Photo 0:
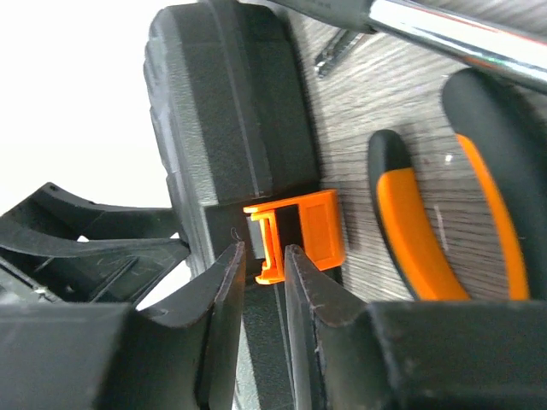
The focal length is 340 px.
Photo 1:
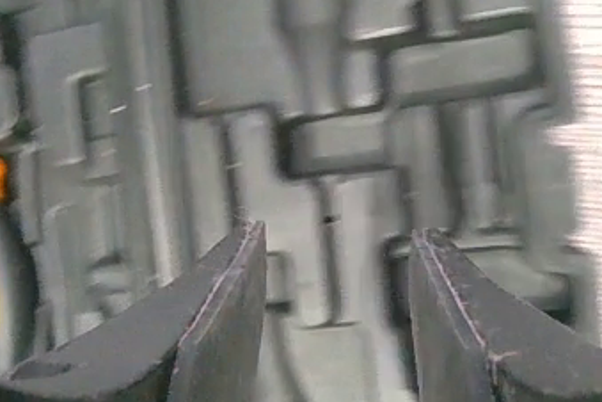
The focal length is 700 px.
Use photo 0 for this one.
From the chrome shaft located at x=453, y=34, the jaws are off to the left as seen in the photo.
